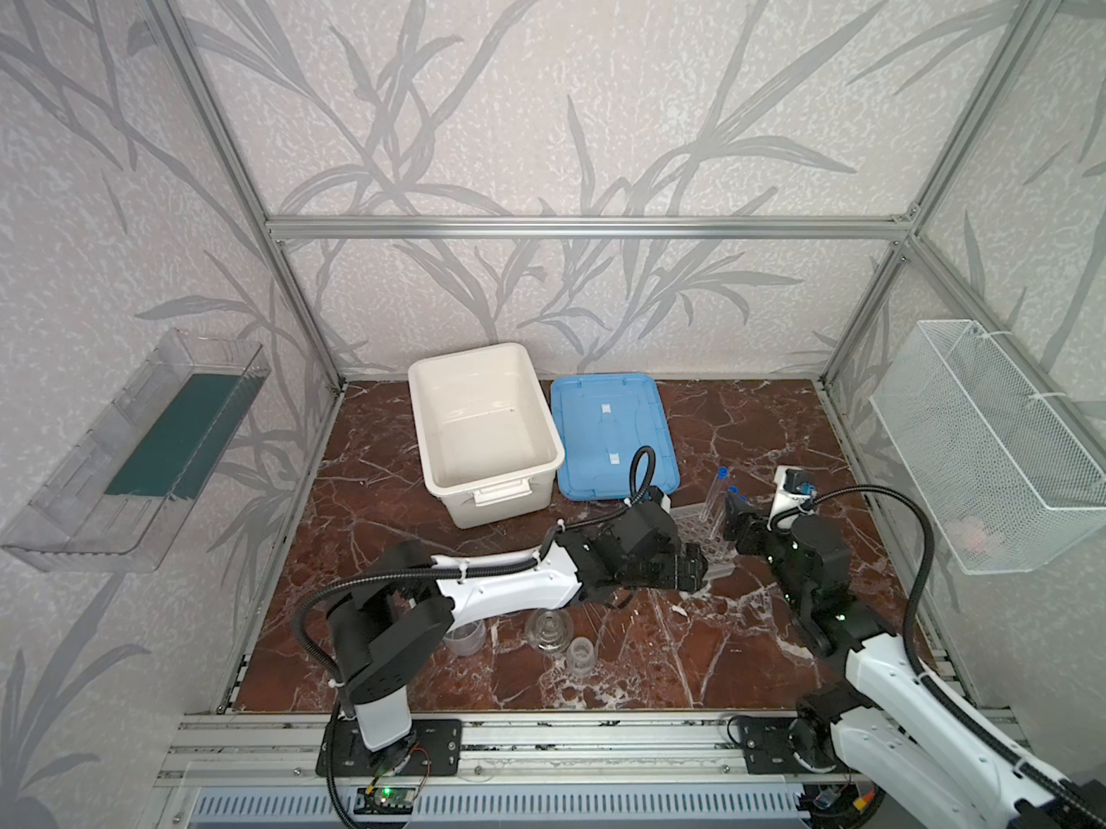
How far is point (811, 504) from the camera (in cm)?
68.0
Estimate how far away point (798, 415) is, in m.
1.18
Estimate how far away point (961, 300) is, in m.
0.84
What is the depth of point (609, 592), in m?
0.62
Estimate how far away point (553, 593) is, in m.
0.57
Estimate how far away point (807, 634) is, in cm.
61.3
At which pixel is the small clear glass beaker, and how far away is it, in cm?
(582, 663), 82.2 cm
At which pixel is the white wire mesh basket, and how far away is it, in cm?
(1004, 477), 64.5 cm
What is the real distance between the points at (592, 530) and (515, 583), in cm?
17.3
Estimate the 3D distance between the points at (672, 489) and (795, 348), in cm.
49.6
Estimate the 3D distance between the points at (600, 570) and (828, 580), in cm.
26.8
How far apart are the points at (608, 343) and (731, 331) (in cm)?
28.3
